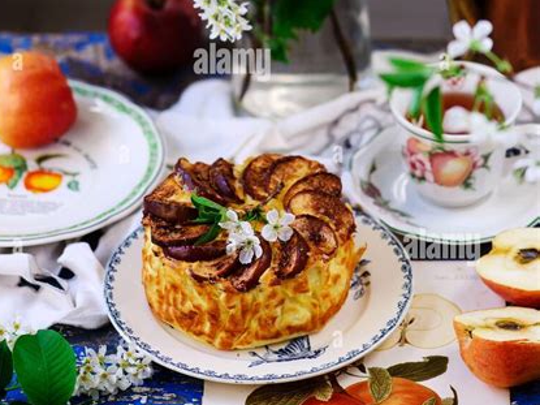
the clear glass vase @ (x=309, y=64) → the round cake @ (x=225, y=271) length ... 0.3 m
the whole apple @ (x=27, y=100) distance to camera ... 1.5 m
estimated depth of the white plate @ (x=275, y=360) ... 1.3 m
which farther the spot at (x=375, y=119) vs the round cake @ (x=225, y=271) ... The spot at (x=375, y=119)
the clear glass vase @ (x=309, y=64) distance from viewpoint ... 1.6 m
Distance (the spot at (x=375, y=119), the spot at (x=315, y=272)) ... 0.3 m
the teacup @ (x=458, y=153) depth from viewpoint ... 1.5 m
